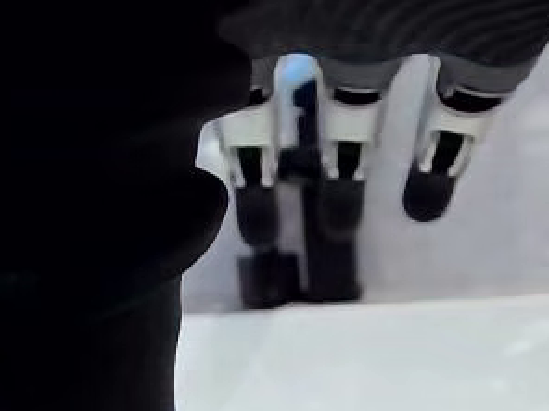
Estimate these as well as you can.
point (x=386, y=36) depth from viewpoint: 7 cm.
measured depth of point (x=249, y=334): 46 cm.
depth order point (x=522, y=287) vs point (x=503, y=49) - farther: Point (x=522, y=287).
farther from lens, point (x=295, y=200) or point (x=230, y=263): Point (x=230, y=263).
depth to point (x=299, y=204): 48 cm.
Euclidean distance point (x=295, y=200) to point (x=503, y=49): 41 cm.
